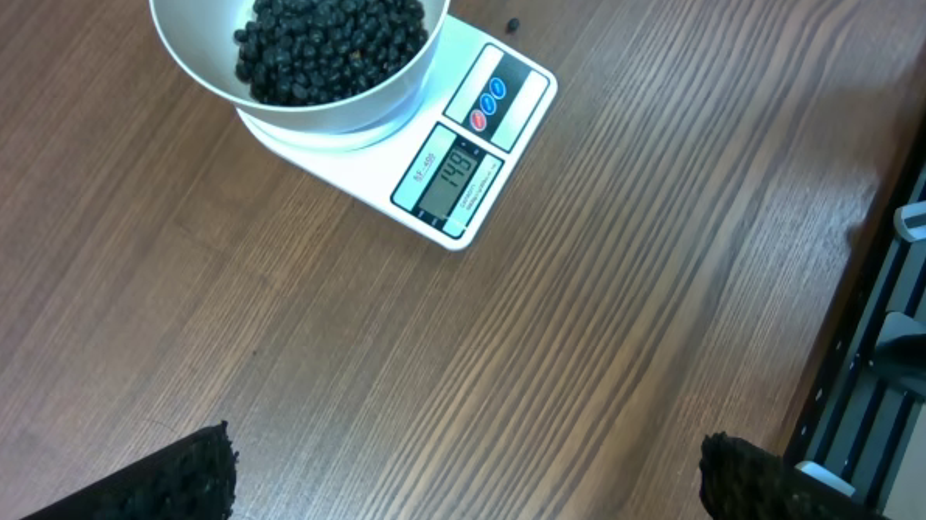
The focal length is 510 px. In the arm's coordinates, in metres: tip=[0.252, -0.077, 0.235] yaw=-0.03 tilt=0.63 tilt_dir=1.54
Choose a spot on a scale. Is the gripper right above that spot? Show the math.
Scale: at (477, 138)
Spot straight below the gripper: (476, 392)
Error right in the image ≈ -0.002 m
Error up in the image ≈ 0.175 m
Image right, in the arm's axes = (cos(yaw), sin(yaw)) = (cos(-0.03), sin(-0.03)) = (1.000, -0.030)
Image up, in the arm's axes = (-sin(yaw), cos(yaw)) = (0.030, 1.000)
Move = error right × image right + error up × image up = -0.002 × (1.000, -0.030) + 0.175 × (0.030, 1.000) = (0.003, 0.175) m
Goal = tip + move = (0.252, -0.077) + (0.003, 0.175) = (0.255, 0.098) m
Length of the move = √(0.003² + 0.175²) = 0.175 m
Lined up (within 0.02 m)? 0.175 ≥ 0.02, so no
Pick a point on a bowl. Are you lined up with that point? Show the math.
Bowl: at (199, 69)
Spot straight below the gripper: (476, 392)
Error right in the image ≈ -0.155 m
Error up in the image ≈ 0.177 m
Image right, in the arm's axes = (cos(yaw), sin(yaw)) = (cos(-0.03), sin(-0.03)) = (1.000, -0.030)
Image up, in the arm's axes = (-sin(yaw), cos(yaw)) = (0.030, 1.000)
Move = error right × image right + error up × image up = -0.155 × (1.000, -0.030) + 0.177 × (0.030, 1.000) = (-0.150, 0.182) m
Goal = tip + move = (0.252, -0.077) + (-0.150, 0.182) = (0.102, 0.105) m
Length of the move = √((-0.150)² + 0.182²) = 0.236 m
Lined up (within 0.02 m)? 0.236 ≥ 0.02, so no
